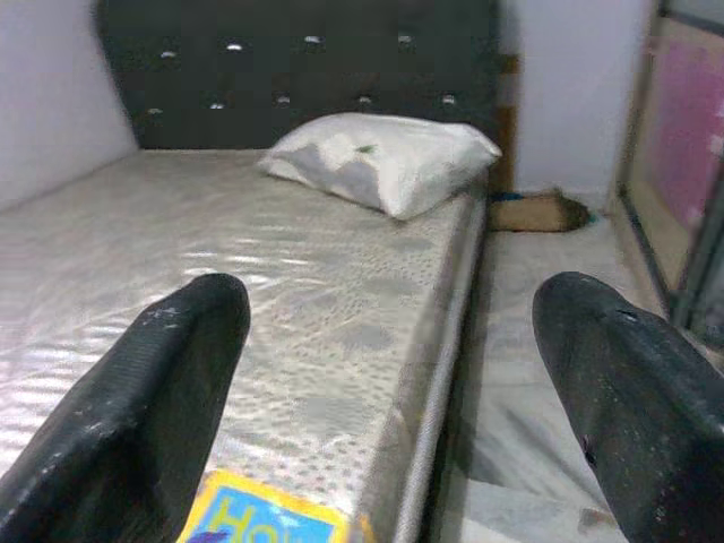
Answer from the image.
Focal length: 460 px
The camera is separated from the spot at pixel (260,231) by 107.3 cm.
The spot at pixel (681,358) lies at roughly 6.5 cm from the camera.
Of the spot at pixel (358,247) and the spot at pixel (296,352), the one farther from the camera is the spot at pixel (358,247).
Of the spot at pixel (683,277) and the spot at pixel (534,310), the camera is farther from the spot at pixel (683,277).
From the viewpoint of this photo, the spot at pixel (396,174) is 100.1 cm away.
